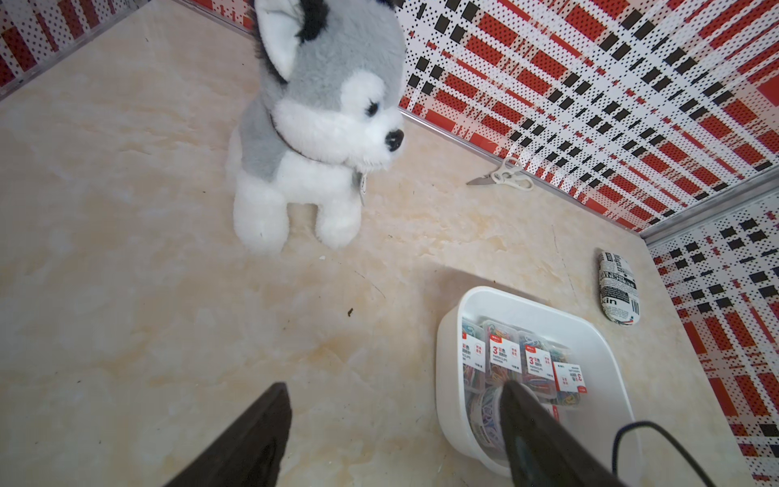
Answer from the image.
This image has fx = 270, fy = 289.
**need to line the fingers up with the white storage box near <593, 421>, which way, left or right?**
I'd say right.

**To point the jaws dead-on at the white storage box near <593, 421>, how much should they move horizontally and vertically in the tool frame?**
You'd move 25.6 cm right and 26.3 cm down.

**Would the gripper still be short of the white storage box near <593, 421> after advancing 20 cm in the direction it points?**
no

